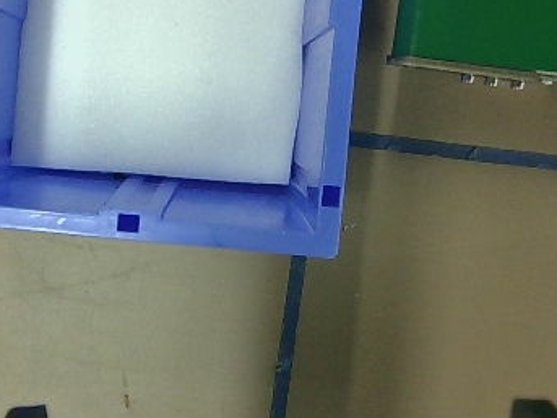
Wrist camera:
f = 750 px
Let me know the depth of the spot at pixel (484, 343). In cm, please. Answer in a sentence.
The spot at pixel (484, 343) sits 52.1 centimeters from the camera.
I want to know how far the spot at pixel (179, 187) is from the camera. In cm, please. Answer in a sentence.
Looking through the camera, the spot at pixel (179, 187) is about 45.0 centimeters away.
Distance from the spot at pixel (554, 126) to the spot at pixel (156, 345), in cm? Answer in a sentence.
Taking depth into account, the spot at pixel (156, 345) and the spot at pixel (554, 126) are 29.9 centimeters apart.
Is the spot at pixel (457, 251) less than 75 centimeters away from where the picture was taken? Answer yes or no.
Yes.
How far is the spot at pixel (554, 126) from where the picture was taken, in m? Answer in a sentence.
The spot at pixel (554, 126) lies at roughly 0.502 meters from the camera.
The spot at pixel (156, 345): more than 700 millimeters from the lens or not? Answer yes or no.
No.
